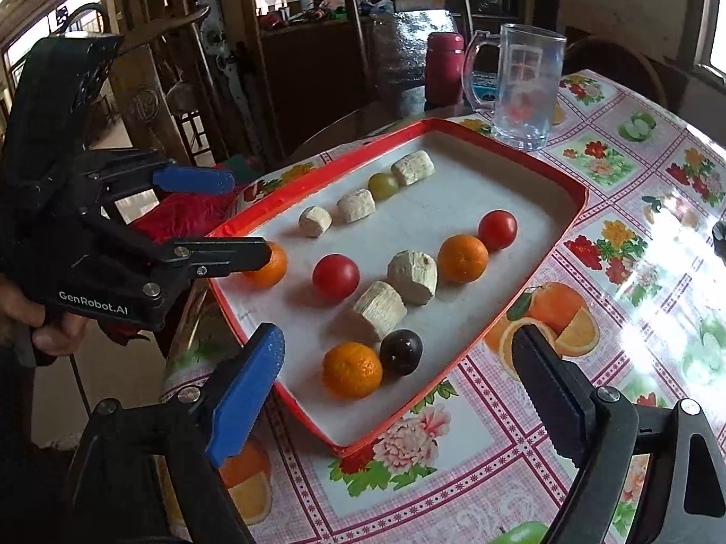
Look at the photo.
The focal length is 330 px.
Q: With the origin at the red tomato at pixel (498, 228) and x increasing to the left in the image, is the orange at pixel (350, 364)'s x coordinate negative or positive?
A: positive
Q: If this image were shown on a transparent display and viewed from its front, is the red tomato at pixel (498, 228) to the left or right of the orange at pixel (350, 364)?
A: right
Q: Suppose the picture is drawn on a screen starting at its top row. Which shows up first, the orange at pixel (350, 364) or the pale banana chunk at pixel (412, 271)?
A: the pale banana chunk
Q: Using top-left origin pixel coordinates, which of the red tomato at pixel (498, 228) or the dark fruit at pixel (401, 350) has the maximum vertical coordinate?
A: the dark fruit
